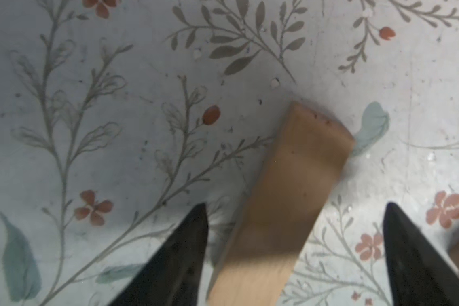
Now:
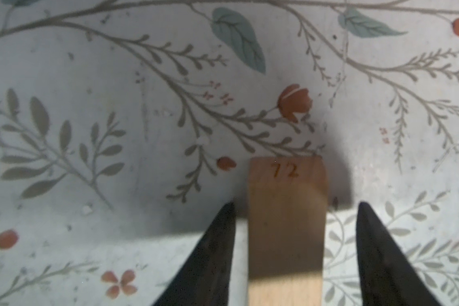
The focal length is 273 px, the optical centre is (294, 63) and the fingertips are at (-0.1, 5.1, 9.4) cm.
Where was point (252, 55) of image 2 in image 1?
out of view
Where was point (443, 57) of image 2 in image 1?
out of view
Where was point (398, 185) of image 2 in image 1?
out of view
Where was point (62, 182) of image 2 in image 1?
[256, 58]
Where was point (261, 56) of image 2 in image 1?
out of view
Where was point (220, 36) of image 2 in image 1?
out of view
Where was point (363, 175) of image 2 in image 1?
out of view
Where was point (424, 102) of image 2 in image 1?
out of view
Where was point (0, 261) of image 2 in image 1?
[205, 137]
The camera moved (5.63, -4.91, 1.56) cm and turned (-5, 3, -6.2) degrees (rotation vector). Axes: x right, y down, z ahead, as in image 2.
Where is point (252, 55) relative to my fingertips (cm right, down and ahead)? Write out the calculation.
Same point in image 1: out of view, so can't triangulate
Depth ≈ 8.8 cm
Right of the camera = (x − centre x) × depth / focal length = (252 − 294) × 8.8 / 273 = -1.4 cm
Down from the camera = (y − centre y) × depth / focal length = (55 − 63) × 8.8 / 273 = -0.3 cm
Offset = (right, down, depth) − fingertips = (-1.4, -0.3, 8.8) − (-0.1, 5.1, 9.4) = (-1.3, -5.4, -0.6) cm
Would the fingertips close on that exact spot? no
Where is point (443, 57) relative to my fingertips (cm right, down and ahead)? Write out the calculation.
Same point in image 1: out of view, so can't triangulate
Depth ≈ 9.5 cm
Right of the camera = (x − centre x) × depth / focal length = (443 − 294) × 9.5 / 273 = 5.2 cm
Down from the camera = (y − centre y) × depth / focal length = (57 − 63) × 9.5 / 273 = -0.2 cm
Offset = (right, down, depth) − fingertips = (5.2, -0.2, 9.5) − (-0.1, 5.1, 9.4) = (5.3, -5.3, 0.1) cm
Would the fingertips close on that exact spot? no
